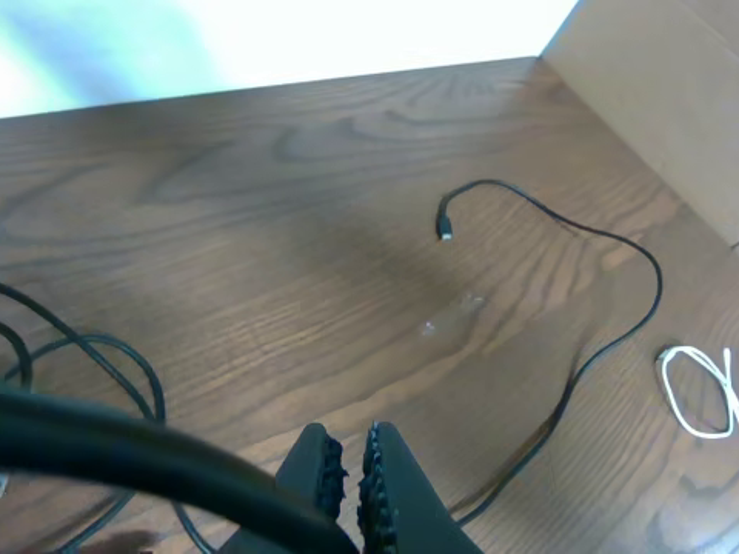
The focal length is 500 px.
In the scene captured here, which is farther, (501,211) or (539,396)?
(501,211)

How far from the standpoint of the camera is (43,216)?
0.353 meters

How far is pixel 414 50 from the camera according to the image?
0.638 metres

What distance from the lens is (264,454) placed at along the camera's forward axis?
31.9 cm

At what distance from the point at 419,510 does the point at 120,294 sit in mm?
333

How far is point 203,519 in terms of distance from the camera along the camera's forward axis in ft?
0.941

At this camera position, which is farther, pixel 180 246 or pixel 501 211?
pixel 501 211

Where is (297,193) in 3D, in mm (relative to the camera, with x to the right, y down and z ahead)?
(-67, -78, 461)

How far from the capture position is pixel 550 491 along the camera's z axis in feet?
1.265

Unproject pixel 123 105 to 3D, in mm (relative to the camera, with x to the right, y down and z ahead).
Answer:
(-221, -154, 439)

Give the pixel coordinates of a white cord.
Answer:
(702,391)

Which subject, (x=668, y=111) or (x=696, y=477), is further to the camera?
(x=668, y=111)

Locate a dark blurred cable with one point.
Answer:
(40, 419)

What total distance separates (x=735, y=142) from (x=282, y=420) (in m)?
0.696

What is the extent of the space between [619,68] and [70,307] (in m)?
0.786

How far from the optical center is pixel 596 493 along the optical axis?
401 millimetres

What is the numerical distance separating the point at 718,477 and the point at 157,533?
0.476 metres

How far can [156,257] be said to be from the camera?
368 millimetres

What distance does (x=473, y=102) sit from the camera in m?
0.678
